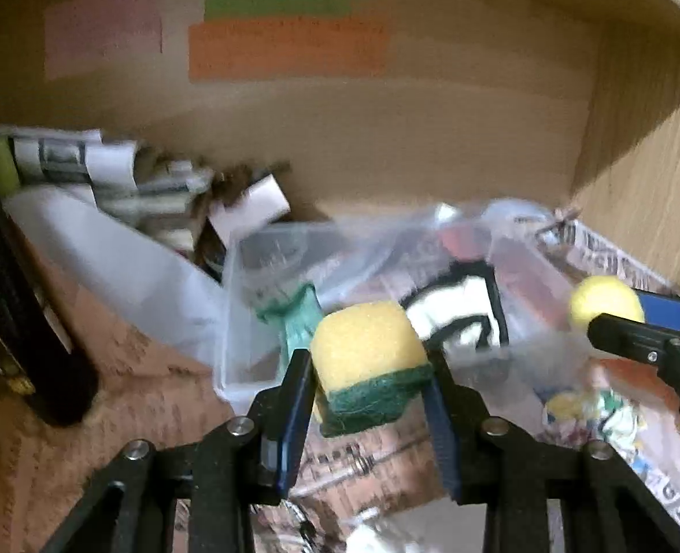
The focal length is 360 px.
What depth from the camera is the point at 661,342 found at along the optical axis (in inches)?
4.27

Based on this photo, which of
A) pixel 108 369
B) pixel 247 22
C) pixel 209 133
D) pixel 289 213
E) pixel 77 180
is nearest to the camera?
pixel 77 180

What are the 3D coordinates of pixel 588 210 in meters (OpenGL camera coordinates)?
(0.370, 0.098, -0.431)

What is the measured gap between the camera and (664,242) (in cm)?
30.1

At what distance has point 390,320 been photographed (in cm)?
11.4

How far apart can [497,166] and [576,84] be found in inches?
7.12

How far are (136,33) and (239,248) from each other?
253 millimetres

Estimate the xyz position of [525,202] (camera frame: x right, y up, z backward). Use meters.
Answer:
(0.268, 0.108, -0.458)

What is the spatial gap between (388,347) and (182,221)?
22.9cm

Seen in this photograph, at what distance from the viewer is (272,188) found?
31.5cm

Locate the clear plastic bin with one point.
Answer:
(254, 359)

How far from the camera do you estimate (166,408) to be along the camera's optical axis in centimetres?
22.9

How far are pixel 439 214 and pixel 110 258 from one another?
14.98 inches

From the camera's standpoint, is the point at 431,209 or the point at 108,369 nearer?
the point at 108,369

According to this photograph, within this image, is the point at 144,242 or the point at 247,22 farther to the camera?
the point at 247,22

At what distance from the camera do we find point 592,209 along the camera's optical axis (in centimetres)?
42.1

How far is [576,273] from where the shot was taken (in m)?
0.39

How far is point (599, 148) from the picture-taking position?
1.259 feet
